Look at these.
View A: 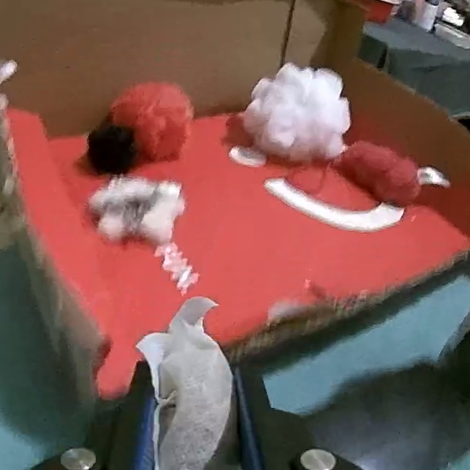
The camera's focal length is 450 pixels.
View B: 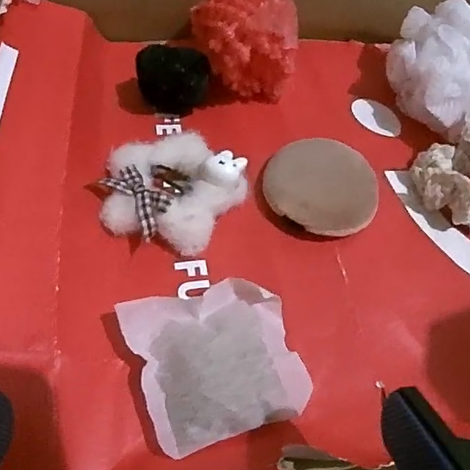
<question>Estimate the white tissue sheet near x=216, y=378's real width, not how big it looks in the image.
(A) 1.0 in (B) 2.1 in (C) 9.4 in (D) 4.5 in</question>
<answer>B</answer>
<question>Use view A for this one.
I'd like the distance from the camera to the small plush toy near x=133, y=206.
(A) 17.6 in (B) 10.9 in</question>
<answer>B</answer>
